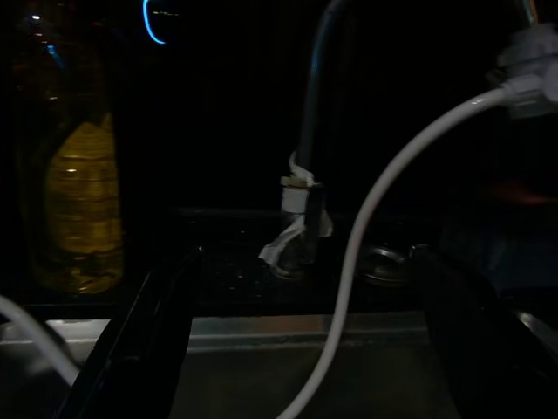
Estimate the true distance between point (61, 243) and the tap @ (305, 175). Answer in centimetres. 22.8 cm
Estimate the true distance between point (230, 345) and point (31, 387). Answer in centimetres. 15.2 cm
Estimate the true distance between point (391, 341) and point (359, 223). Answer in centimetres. 13.2 cm
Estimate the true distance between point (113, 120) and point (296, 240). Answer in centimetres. 18.4 cm
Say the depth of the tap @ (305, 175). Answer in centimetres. 32.3 cm
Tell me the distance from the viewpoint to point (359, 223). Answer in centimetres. 29.7 cm
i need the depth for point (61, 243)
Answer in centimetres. 31.3 cm
